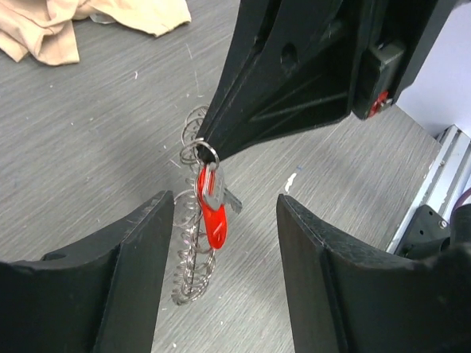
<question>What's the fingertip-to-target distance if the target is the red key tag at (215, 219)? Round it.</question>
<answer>That's about 2 centimetres.</answer>
